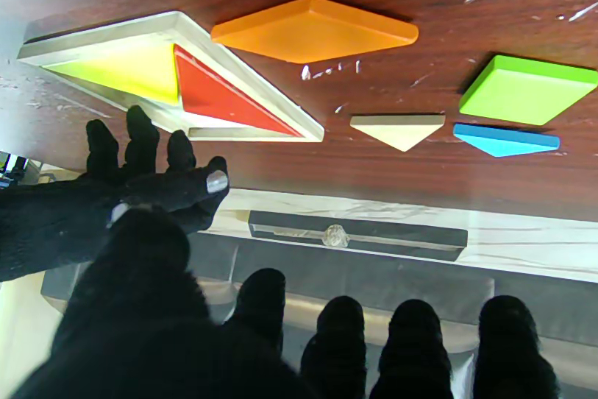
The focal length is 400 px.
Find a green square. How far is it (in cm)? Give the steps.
Location: (524, 89)
Edges: (473, 83), (579, 99)
Apparent span = √((579 − 473)² + (99 − 83)²) = 107 px
True span ≈ 5.1 cm
Distance = focal length × true span ÷ apparent span = 400 × 5.1 ÷ 107 = 19.1 cm
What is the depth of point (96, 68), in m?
0.250
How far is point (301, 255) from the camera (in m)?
0.685
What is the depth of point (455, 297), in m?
0.574
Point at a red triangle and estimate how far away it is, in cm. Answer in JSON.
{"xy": [212, 99], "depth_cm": 25.7}
